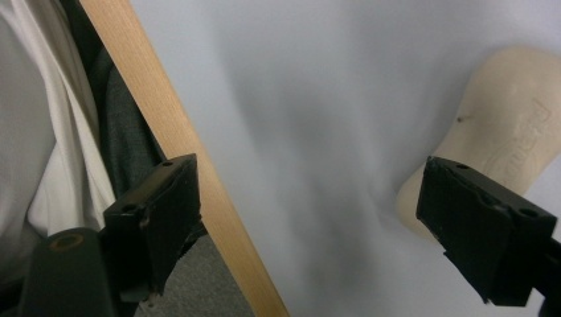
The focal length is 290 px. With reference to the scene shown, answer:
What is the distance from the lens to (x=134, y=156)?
0.200 meters

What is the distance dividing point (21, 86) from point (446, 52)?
0.790 feet

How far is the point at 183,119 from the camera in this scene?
0.156 meters

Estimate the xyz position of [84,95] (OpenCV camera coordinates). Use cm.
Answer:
(-12.8, -4.2, 18.7)

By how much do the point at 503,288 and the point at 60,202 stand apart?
9.50 inches

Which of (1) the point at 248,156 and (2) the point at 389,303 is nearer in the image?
(1) the point at 248,156

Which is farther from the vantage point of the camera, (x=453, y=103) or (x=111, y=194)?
(x=111, y=194)

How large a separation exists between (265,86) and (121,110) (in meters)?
0.110

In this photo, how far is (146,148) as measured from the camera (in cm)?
19.9

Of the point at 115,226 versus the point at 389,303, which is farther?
the point at 389,303

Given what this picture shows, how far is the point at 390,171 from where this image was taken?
0.517 feet

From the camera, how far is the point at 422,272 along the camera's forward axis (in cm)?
17.7

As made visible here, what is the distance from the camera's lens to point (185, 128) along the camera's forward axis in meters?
0.157

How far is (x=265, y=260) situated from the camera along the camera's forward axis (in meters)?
0.180

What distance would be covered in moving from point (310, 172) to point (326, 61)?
2.33 inches

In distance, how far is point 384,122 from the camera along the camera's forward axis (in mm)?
149

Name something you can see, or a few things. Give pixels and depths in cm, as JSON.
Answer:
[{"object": "soap", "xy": [511, 126], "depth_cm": 11.5}]

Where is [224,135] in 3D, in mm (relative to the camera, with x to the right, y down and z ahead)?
(-30, -13, 157)
